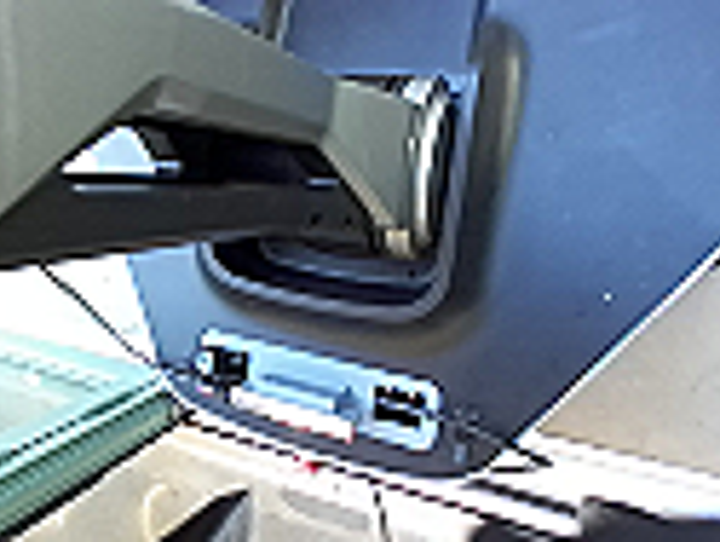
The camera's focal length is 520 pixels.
**Question:** I'd like the distance from the camera to point <653, 100>. Report lengths in inches.
**Answer:** ~13.8 inches

**Question:** Point <54, 72> is how far from the camera, in inches?
**Answer:** ~4.5 inches

**Question:** What's the camera depth reading for point <619, 331>, in inches?
**Answer:** ~14.1 inches

**Question:** In this picture, how far from the camera is point <429, 343>, in inches?
**Answer:** ~15.7 inches

**Question:** Depth check: which is nearer the camera, point <480, 135> or point <129, 118>?
**Answer:** point <129, 118>

**Question:** What's the camera depth reading for point <100, 412>, in inches?
**Answer:** ~32.2 inches

**Question:** For the log: distance between point <129, 118> and point <100, 412>, in inches?
**Answer:** ~31.9 inches

